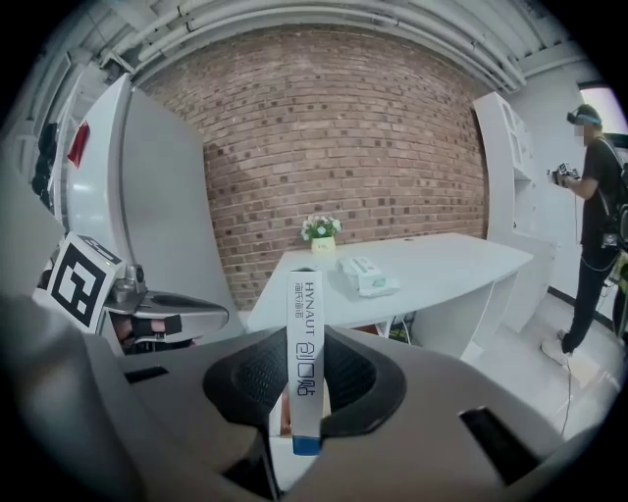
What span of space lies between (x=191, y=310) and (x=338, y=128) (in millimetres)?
974

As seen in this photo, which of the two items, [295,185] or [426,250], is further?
[295,185]

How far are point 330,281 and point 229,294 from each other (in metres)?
0.70

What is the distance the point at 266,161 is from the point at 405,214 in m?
0.89

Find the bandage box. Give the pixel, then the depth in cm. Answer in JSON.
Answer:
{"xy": [305, 342], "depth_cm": 8.4}

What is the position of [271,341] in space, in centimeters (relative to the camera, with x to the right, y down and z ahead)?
(-2.5, 5.4, 7.9)

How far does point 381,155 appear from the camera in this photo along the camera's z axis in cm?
73.8

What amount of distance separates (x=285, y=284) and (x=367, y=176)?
28.91 inches

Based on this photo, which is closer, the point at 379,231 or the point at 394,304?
the point at 394,304

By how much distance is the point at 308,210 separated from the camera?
0.80 meters

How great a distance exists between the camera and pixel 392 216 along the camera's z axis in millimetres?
836

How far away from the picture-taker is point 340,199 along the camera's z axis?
79.6cm

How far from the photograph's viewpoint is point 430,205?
2.719ft

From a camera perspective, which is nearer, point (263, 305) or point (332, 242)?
point (263, 305)

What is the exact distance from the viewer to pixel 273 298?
1.266 ft

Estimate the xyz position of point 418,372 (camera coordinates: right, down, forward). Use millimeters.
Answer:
(44, 50, 44)

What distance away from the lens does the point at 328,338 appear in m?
0.09

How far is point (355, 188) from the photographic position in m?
0.78
